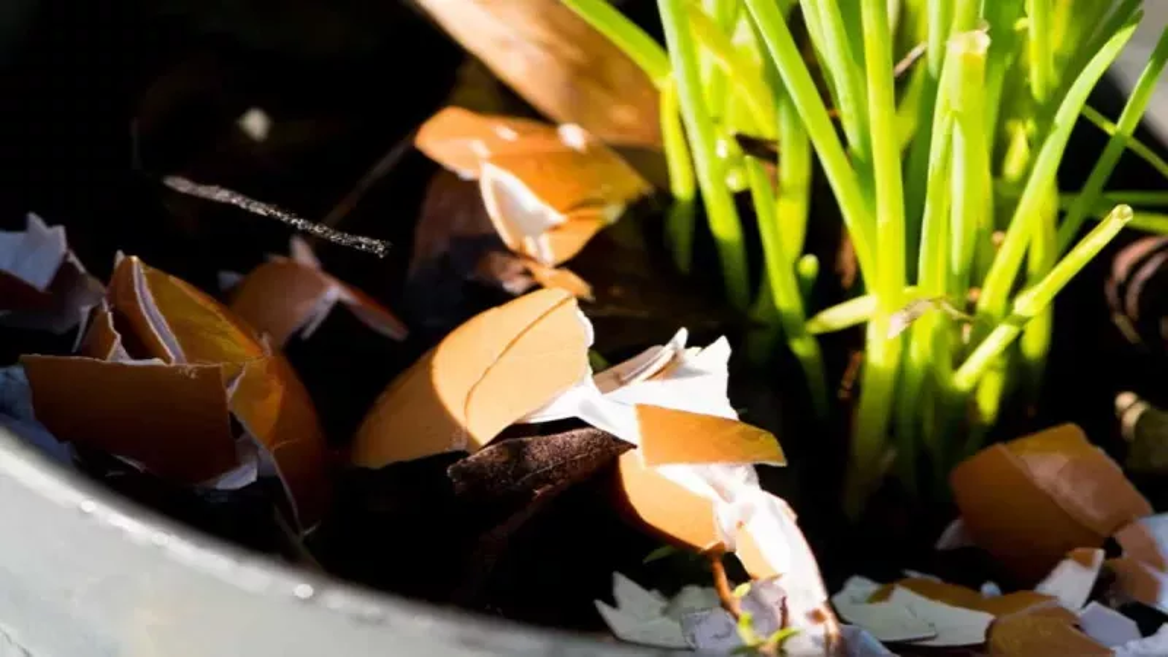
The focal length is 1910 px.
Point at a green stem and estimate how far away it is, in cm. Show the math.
Position in the image: (932, 281)
Edge pixels: (914, 441), (949, 59)
Apparent size = sqrt((949 - 914)**2 + (441 - 59)**2) = 384 px
Physical size ~ 5.5 cm
Distance = focal length * physical size / apparent size = 1910 * 5.5 / 384 = 27.4 cm
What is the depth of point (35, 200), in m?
0.317
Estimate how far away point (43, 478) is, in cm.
22.3
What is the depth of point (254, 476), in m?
0.268
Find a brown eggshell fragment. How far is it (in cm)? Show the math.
Position in the image: (240, 359)
Edge pixels: (120, 260), (324, 497)
Apparent size = sqrt((324 - 120)**2 + (497 - 260)**2) = 313 px
Physical size ~ 4.5 cm
Distance = focal length * physical size / apparent size = 1910 * 4.5 / 313 = 27.5 cm
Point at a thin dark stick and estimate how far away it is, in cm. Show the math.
Position in the image: (273, 213)
Edge pixels: (162, 178), (387, 248)
Apparent size = sqrt((387 - 162)**2 + (248 - 178)**2) = 236 px
Physical size ~ 3.5 cm
Distance = focal length * physical size / apparent size = 1910 * 3.5 / 236 = 28.3 cm
